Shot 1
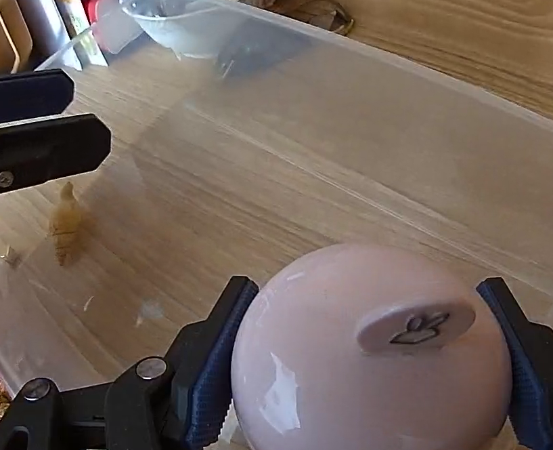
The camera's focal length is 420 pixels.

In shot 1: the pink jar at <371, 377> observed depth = 2.8 inches
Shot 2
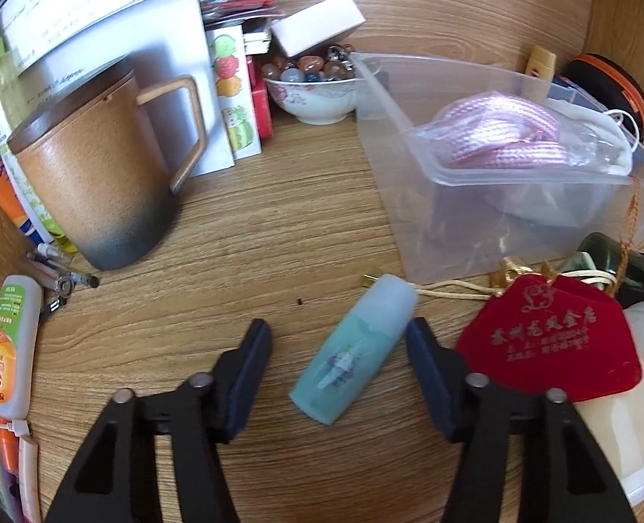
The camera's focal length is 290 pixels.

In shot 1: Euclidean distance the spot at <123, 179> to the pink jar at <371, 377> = 7.4 inches
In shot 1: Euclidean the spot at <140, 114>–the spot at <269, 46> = 4.5 inches
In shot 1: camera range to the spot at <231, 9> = 6.4 inches
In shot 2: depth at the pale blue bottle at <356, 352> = 4.2 inches
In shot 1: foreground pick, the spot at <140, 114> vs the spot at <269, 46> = The spot at <269, 46>
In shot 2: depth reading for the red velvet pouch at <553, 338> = 2.9 inches
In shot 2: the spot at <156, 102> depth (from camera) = 5.5 inches
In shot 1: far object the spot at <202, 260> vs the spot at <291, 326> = The spot at <202, 260>
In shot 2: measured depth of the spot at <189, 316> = 5.3 inches
